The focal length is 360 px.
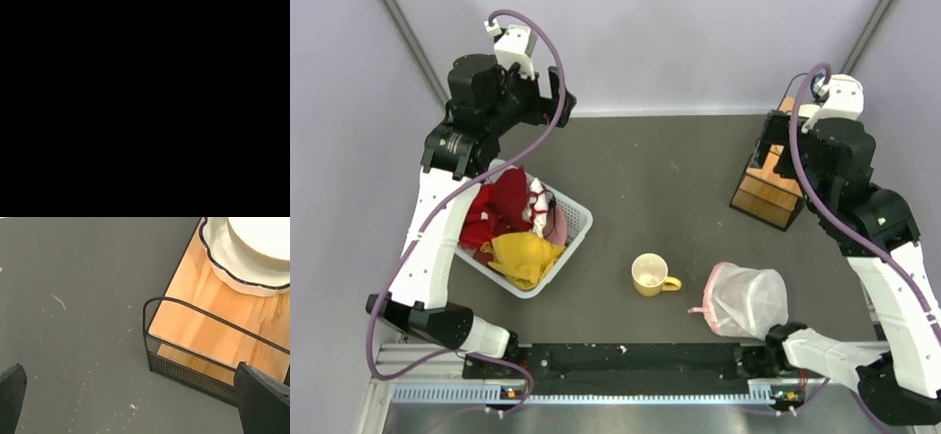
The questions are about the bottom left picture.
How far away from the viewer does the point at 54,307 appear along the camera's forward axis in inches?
23.88

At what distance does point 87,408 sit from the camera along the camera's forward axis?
53.6 cm

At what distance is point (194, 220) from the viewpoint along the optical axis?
2.160 ft

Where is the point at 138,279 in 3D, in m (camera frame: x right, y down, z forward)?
(-0.011, -0.080, 0.617)

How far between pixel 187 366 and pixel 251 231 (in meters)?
0.183

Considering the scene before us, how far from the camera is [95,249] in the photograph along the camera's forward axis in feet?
2.122

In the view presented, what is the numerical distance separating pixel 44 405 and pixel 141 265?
28.5 centimetres

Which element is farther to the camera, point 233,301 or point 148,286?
point 148,286

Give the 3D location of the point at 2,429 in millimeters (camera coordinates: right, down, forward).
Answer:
(-50, 36, 123)

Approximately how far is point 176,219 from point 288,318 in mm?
344

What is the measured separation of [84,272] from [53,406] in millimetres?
238

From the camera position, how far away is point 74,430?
0.525 meters

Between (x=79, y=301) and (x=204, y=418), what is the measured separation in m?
0.280

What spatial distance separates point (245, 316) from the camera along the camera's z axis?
0.395m

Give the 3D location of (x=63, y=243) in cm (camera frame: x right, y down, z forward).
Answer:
(-15.0, -15.2, 65.7)

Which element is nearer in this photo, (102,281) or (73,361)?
(73,361)

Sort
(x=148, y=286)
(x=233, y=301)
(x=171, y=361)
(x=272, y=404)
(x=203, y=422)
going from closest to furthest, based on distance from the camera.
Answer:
1. (x=272, y=404)
2. (x=233, y=301)
3. (x=171, y=361)
4. (x=203, y=422)
5. (x=148, y=286)

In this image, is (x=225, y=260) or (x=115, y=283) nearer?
(x=225, y=260)

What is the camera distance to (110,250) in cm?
64.3

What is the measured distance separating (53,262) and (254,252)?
40.4cm

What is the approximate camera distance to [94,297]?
60.8cm

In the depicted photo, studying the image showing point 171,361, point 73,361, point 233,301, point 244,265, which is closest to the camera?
point 244,265

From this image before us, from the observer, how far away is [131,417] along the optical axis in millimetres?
527
